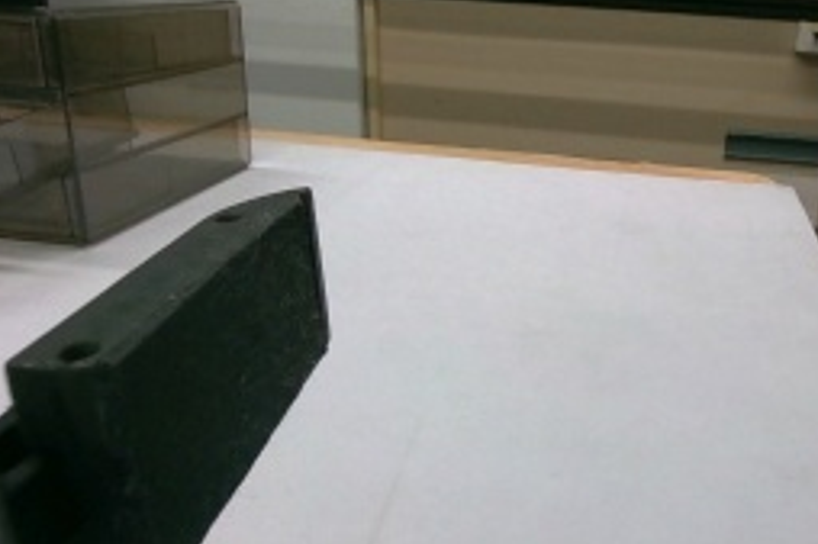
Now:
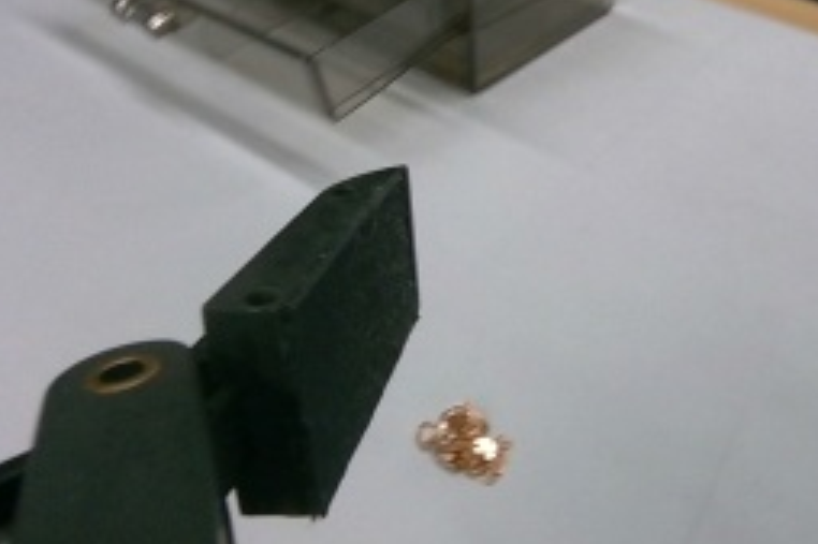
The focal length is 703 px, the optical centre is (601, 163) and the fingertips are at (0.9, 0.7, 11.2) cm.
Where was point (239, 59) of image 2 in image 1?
out of view
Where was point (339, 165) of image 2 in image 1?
out of view
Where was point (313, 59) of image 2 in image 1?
out of view
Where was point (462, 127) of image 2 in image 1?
[71, 276]
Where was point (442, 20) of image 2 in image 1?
[34, 168]
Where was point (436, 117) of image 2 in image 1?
[34, 272]
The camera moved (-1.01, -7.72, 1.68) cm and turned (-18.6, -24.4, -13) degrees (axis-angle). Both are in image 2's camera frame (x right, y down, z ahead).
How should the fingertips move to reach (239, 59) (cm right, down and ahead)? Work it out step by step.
Same point in image 1: out of view, so can't triangulate
Depth ≈ 29.4 cm
Right of the camera = (x - centre x) · depth / focal length = (239 - 601) · 29.4 / 703 = -15.1 cm
Down from the camera = (y - centre y) · depth / focal length = (59 - 163) · 29.4 / 703 = -4.3 cm
From the fingertips = (right, down, depth) - fingertips = (-15.1, -4.3, 29.4) - (0.9, 0.7, 11.2) = (-16.0, -5.0, 18.2) cm
Would closing now pinch that exact spot? no
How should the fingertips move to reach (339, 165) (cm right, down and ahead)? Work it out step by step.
Same point in image 1: out of view, so can't triangulate
Depth ≈ 30.2 cm
Right of the camera = (x - centre x) · depth / focal length = (339 - 601) · 30.2 / 703 = -11.3 cm
Down from the camera = (y - centre y) · depth / focal length = (165 - 163) · 30.2 / 703 = 0.1 cm
From the fingertips = (right, down, depth) - fingertips = (-11.3, 0.1, 30.2) - (0.9, 0.7, 11.2) = (-12.2, -0.6, 19.0) cm
Would closing now pinch that exact spot? no
